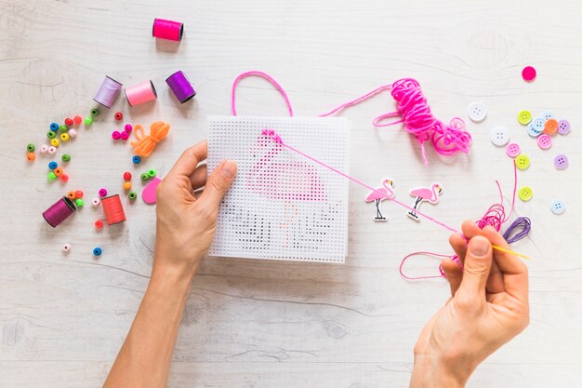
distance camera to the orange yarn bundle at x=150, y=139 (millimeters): 836
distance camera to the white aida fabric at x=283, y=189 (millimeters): 795
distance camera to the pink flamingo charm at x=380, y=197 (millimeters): 831
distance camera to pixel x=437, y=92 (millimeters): 838
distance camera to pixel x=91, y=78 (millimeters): 854
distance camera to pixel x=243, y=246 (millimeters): 797
